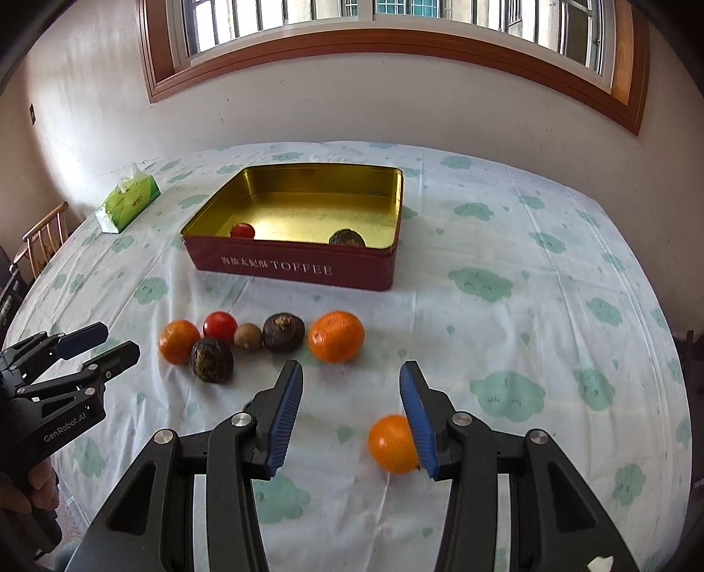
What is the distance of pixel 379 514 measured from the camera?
0.136 meters

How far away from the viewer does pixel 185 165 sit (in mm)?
549

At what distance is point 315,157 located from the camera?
1.561ft

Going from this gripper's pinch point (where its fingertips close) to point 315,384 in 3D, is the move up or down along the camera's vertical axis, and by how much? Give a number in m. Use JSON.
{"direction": "down", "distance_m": 0.030}

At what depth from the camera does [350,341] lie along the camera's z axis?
19.2 centimetres

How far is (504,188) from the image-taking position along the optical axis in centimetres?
40.4

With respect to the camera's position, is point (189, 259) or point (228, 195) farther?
point (228, 195)

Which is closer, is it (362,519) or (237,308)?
(362,519)

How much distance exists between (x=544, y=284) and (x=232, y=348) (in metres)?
0.338

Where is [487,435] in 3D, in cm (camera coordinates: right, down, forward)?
(4.0, 4.0, 6.5)

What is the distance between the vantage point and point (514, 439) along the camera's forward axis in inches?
2.63

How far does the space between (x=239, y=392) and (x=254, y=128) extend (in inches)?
30.22

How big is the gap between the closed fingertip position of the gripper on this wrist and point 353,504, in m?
0.100

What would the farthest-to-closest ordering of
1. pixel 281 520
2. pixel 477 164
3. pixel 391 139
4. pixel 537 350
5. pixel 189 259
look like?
pixel 391 139, pixel 477 164, pixel 189 259, pixel 537 350, pixel 281 520

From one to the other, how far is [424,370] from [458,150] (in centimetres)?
61.0

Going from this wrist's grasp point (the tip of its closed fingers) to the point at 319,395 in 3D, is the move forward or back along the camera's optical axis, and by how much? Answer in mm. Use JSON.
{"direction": "forward", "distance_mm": 65}

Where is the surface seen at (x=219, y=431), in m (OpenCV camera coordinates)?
(-0.039, 0.040, 0.067)

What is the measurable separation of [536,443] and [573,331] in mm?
240

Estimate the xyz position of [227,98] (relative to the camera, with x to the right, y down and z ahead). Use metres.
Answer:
(-0.370, -0.601, 0.587)

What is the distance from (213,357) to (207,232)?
19.5cm

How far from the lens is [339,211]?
347 millimetres

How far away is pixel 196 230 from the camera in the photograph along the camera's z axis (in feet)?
0.930

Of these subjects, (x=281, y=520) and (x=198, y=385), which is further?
(x=198, y=385)

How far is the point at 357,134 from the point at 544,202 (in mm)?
483

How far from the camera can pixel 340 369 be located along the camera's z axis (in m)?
0.207

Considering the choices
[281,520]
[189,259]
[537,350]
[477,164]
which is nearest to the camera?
[281,520]

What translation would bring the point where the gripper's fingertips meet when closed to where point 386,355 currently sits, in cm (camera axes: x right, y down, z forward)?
(2.7, 0.9, 8.4)
